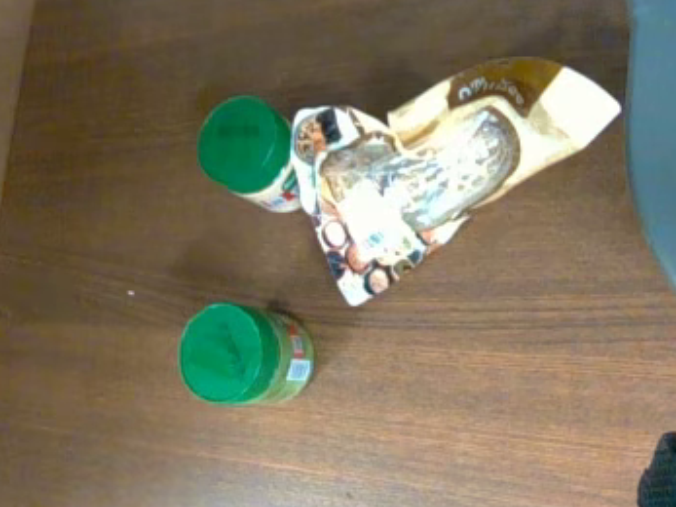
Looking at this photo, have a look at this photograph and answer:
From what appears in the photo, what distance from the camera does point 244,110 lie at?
0.446m

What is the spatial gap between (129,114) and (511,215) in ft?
1.239

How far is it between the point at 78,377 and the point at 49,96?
0.984 feet

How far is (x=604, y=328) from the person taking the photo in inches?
15.87

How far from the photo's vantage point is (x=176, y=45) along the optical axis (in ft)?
1.966

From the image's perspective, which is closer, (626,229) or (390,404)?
(626,229)

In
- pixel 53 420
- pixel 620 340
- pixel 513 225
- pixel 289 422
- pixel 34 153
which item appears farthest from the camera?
pixel 34 153

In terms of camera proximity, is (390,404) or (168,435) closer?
(390,404)

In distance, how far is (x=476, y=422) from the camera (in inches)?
16.72

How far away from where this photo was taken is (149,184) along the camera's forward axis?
58.0cm

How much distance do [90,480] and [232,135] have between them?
1.080 feet

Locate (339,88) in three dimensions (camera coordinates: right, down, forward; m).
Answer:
(0.001, -0.134, 0.516)

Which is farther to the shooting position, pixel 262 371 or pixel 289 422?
pixel 289 422

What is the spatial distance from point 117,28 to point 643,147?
1.986 feet

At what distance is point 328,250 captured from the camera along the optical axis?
457 millimetres

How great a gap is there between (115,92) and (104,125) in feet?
0.114

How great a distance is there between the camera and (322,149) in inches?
17.89

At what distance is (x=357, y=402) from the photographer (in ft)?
1.508

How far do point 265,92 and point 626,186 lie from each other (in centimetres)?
29.8

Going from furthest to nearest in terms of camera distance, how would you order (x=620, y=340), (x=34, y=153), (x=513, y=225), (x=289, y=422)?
(x=34, y=153) > (x=289, y=422) > (x=513, y=225) > (x=620, y=340)

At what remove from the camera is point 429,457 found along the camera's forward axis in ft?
1.418

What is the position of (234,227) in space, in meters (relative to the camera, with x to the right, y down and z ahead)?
(-0.087, -0.022, 0.532)

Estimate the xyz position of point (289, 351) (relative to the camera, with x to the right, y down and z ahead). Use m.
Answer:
(-0.034, 0.068, 0.439)
